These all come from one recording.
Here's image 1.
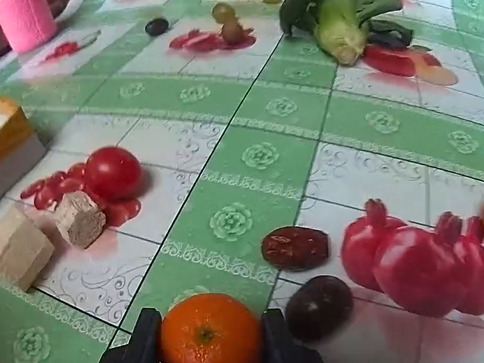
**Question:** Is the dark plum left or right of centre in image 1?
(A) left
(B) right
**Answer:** (B) right

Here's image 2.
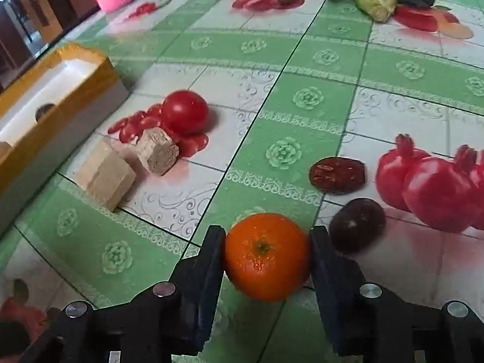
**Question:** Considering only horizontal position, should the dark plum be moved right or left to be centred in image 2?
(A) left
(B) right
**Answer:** (A) left

